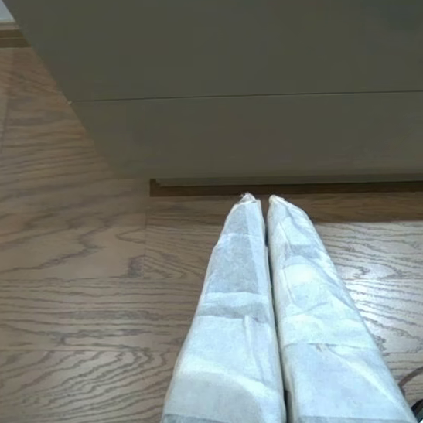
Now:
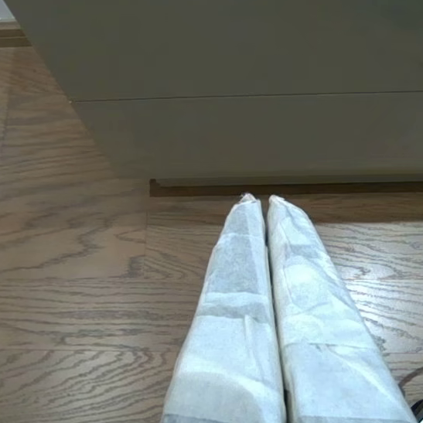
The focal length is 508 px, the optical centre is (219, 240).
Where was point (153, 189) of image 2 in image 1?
[153, 189]
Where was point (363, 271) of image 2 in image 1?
[363, 271]
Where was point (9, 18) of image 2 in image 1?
[8, 18]
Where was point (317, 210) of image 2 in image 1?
[317, 210]
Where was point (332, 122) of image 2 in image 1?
[331, 122]
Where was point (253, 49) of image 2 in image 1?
[252, 49]
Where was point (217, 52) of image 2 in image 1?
[216, 52]
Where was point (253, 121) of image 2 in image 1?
[252, 122]
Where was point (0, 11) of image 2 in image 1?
out of view
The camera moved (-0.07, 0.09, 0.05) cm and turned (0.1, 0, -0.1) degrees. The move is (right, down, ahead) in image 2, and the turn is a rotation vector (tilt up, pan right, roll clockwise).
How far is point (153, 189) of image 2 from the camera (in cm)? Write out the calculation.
Same point in image 1: (153, 189)
Lens distortion: small
Corrected for the turn = (153, 189) rotated by (-0.1, 0, 0.1) degrees = (153, 190)
Parallax in y = 190 - 189 = 1 px, too small to triangulate
Depth ≈ 96.5 cm
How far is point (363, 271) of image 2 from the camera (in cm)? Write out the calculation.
Same point in image 1: (363, 271)
Lens distortion: small
Corrected for the turn = (363, 271) rotated by (-0.1, 0, 0.1) degrees = (363, 272)
Parallax in y = 272 - 271 = 1 px, too small to triangulate
Depth ≈ 89.7 cm
